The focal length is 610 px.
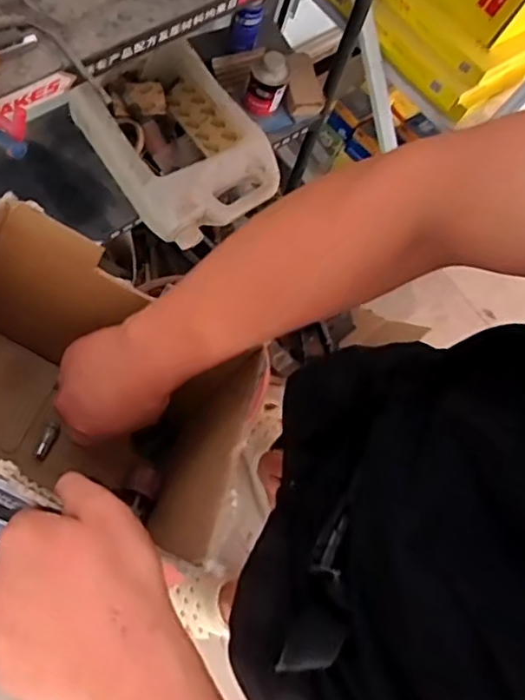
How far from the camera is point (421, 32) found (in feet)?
3.176

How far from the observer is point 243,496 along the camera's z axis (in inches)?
52.92

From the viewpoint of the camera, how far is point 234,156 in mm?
866

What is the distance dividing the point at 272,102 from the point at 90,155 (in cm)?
31.9

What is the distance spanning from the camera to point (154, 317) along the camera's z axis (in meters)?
0.455

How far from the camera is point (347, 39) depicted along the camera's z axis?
151.0 centimetres

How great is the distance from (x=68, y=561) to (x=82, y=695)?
55mm

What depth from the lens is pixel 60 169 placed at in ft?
3.086

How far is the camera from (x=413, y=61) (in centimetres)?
100.4

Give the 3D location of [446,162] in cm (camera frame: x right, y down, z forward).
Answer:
(9.9, -10.5, 33.6)

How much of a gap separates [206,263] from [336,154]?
991 mm

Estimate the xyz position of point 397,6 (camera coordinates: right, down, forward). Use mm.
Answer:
(236, -592, 980)

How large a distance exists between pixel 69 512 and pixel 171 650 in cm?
8.5

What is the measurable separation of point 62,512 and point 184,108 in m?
0.791

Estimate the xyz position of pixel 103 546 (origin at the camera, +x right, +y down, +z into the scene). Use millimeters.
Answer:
(-88, 97, 353)

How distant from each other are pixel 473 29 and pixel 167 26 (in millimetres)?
560

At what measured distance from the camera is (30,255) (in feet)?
1.637

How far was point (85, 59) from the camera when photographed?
0.590 metres
